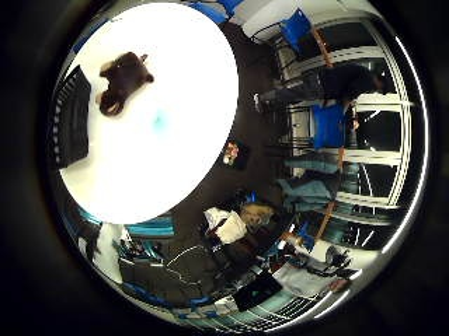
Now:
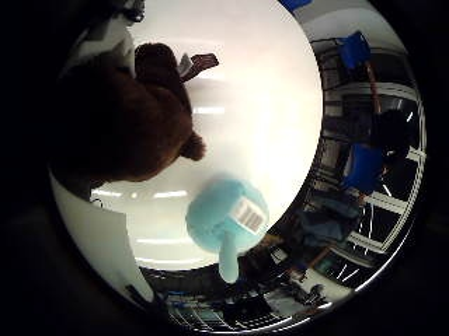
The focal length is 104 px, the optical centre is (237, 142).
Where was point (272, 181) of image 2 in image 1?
[198, 115]
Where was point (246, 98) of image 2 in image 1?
[173, 75]
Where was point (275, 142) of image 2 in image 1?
[193, 92]
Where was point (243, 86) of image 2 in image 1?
[171, 71]
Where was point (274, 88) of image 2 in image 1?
[188, 68]
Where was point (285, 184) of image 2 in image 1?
[211, 119]
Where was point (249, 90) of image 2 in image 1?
[174, 72]
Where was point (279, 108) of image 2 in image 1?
[193, 76]
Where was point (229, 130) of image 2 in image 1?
[166, 90]
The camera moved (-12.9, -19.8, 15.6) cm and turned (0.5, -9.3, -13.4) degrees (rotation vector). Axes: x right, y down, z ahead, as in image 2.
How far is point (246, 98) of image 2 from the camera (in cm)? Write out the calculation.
Same point in image 1: (173, 75)
Lens distortion: too large to triangulate
Estimated depth ≈ 16.0 cm
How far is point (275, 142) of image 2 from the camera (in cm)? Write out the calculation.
Same point in image 1: (193, 92)
Lens distortion: too large to triangulate
Estimated depth ≈ 19.7 cm
